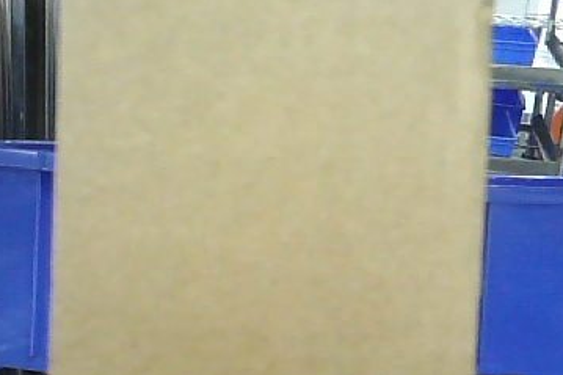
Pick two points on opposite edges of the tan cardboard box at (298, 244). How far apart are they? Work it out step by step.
Real size ~ 4.6 cm
Edge pixels: (55, 237), (482, 251)
Size in pixels = sqrt((482 - 55)**2 + (251 - 237)**2) = 427 px
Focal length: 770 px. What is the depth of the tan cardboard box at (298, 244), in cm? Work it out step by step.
Depth = focal length * real size / size in pixels = 770 * 4.6 / 427 = 8.3 cm
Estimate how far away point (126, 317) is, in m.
0.084
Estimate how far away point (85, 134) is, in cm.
8.3
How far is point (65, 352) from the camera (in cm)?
8.5
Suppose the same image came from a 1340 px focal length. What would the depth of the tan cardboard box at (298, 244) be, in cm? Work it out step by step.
Depth = focal length * real size / size in pixels = 1340 * 4.6 / 427 = 14.4 cm
